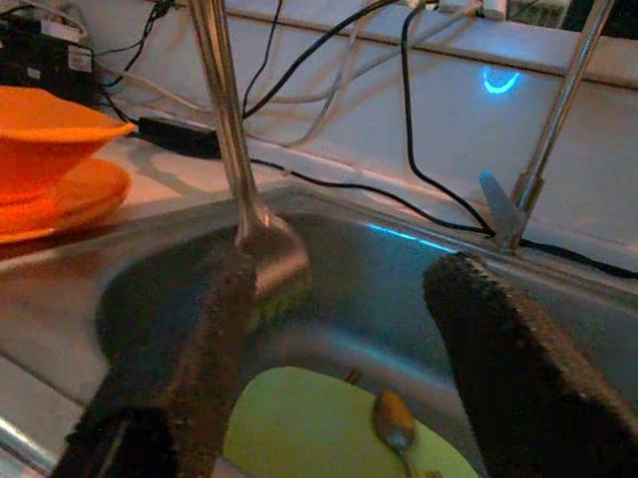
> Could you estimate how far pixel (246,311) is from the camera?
92 mm
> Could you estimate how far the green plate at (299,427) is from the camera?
347 mm
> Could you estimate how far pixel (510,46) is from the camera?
429 mm
